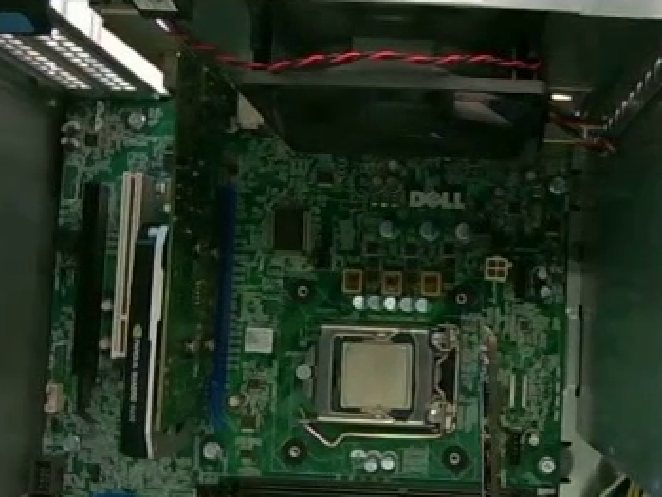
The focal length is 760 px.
Q: How broad is the CPU socket?
A: Looks like 6.6 cm.
Q: Quick one: depth of the CPU socket?
A: 34.8 cm or so.
